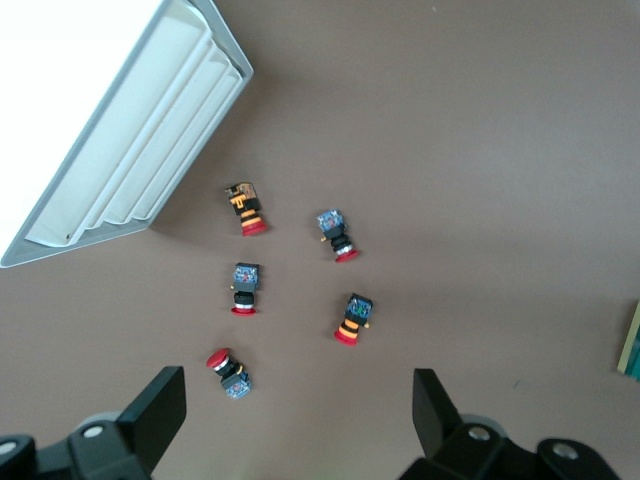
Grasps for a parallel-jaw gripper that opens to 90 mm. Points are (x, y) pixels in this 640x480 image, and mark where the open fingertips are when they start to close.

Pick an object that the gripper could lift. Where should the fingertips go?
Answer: [[232, 214], [264, 201]]

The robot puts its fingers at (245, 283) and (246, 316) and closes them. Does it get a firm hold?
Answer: No

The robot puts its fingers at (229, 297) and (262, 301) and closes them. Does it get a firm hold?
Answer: Yes

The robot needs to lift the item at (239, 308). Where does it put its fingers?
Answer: [[229, 285], [264, 289]]

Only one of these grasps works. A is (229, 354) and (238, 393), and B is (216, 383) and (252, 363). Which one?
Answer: B

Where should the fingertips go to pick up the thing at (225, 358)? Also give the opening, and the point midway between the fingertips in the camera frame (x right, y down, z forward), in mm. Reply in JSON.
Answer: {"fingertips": [[217, 379], [246, 362]], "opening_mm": 57, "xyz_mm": [-148, 207, 632]}

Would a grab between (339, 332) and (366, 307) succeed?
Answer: No

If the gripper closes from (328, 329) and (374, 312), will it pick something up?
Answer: Yes

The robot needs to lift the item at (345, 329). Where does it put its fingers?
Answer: [[337, 311], [370, 324]]

